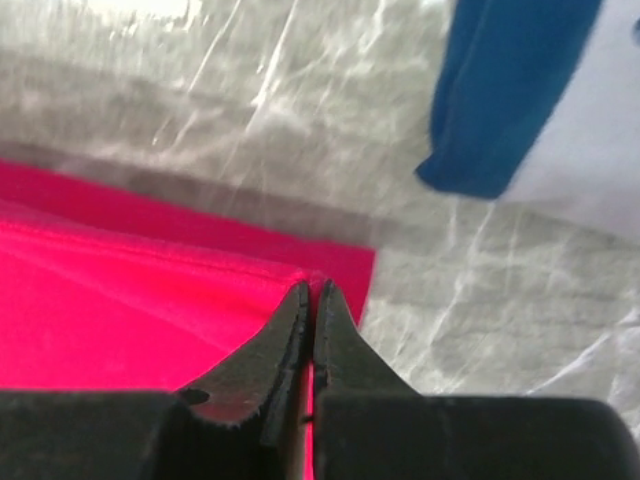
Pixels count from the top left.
### point (258,398) or point (562,331) nearer to camera
Point (258,398).

### Based on this photo, what's the distance between point (59,51) and point (489,264)? A rough figure will do.
7 in.

### I'm wondering how far point (403,78) is from point (258,398). A rough figure will do.
6 in.

### Estimate the distance from the camera to point (110,276). A rough figure will do.
8 in.

### Please report the distance between the lens and point (489,264). A rough figure will do.
9 in.

